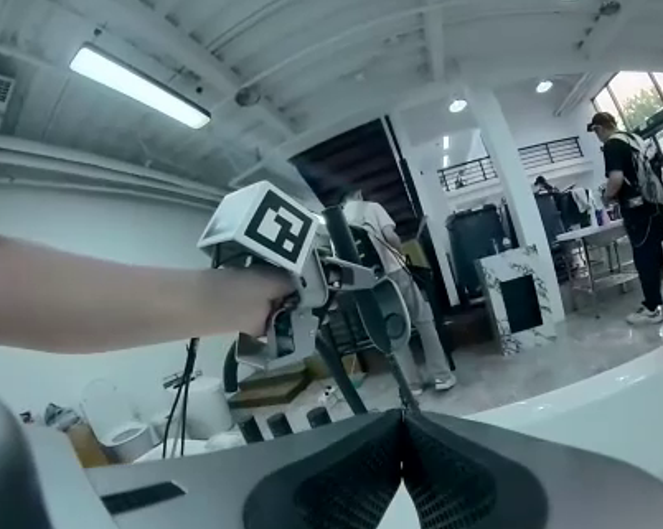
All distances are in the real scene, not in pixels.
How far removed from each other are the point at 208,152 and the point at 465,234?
4.240 metres

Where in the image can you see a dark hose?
[404, 394]

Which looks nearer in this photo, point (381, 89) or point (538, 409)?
point (538, 409)

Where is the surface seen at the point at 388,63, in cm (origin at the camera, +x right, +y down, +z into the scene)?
(62.8, -280.4, 288.8)

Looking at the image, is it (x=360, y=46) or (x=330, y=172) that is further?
(x=330, y=172)

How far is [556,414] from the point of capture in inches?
13.20

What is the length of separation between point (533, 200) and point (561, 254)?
997mm

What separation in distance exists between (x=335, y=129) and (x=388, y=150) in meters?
1.077

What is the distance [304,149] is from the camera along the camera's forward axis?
4041 millimetres

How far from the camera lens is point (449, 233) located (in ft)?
10.957

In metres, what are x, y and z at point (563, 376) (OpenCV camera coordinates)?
(1.883, 0.963, 1.389)

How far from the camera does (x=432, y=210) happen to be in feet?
11.493

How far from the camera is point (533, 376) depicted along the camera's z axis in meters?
1.619

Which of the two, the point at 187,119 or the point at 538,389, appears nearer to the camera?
the point at 538,389

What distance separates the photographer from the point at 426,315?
2.310 metres

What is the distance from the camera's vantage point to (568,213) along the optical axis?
2739mm

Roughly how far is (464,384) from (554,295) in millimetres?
1688

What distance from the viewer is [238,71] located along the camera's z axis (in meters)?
2.656
